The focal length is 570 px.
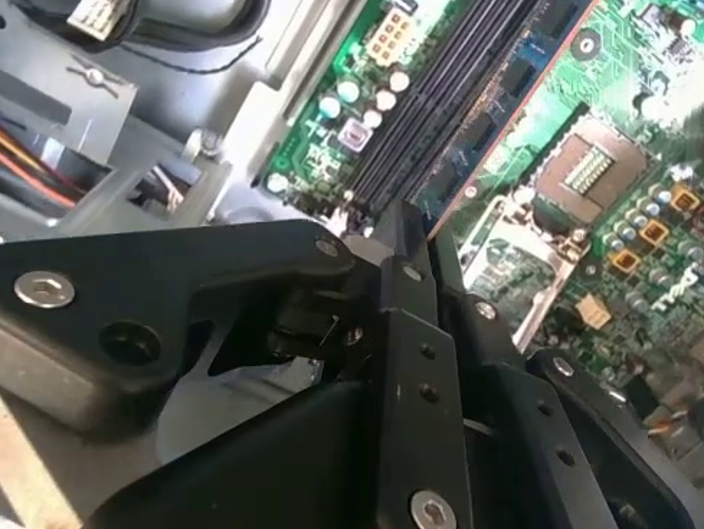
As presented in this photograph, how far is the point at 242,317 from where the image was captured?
3.91 inches

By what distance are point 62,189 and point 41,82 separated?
0.062m

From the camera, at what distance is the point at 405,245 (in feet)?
0.435

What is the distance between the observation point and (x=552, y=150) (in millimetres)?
237

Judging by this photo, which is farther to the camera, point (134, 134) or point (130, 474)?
point (134, 134)

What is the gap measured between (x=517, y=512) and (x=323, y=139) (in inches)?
7.47

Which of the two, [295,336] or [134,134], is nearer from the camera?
[295,336]

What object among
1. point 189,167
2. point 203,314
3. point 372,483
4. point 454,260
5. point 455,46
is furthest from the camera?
point 189,167

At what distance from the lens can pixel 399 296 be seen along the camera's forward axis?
0.349 feet

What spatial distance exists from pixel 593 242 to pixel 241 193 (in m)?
0.166

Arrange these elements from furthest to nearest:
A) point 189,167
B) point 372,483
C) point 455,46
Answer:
1. point 189,167
2. point 455,46
3. point 372,483

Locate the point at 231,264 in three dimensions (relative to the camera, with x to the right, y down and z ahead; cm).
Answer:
(-1.9, 0.0, 9.3)

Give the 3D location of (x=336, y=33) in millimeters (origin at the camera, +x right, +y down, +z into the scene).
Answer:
(-6, -92, 227)

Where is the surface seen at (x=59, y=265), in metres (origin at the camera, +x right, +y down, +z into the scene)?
(-0.038, 0.000, 0.076)

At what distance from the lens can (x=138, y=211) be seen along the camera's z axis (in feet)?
0.651

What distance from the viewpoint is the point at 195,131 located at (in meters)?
0.234

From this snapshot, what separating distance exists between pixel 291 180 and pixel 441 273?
0.135 meters

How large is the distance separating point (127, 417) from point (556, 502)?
5.3 cm

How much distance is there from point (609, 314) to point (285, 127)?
18.0 cm

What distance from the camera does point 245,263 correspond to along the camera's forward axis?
95 millimetres

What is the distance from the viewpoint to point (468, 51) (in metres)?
0.214

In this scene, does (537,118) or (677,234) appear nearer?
(537,118)

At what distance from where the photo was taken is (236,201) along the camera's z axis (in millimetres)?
267
